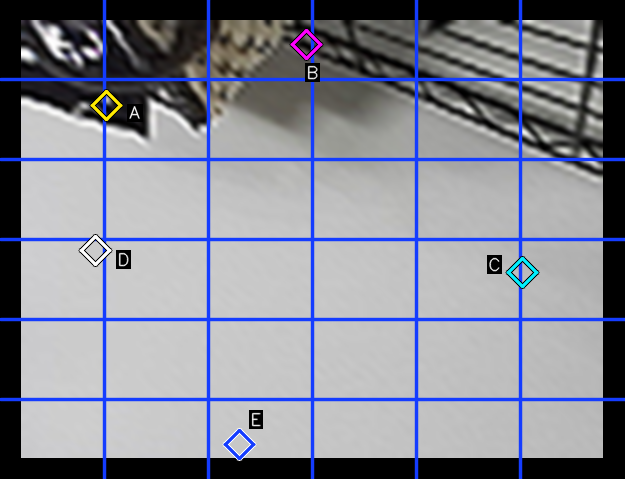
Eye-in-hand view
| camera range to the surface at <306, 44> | 60.1 centimetres |
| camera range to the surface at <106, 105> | 44.6 centimetres |
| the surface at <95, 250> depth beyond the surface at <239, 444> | 16.5 centimetres |
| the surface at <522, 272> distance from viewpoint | 41.1 centimetres |
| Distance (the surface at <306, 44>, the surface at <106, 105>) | 26.1 centimetres |
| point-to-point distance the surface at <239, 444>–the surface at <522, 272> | 28.8 centimetres |
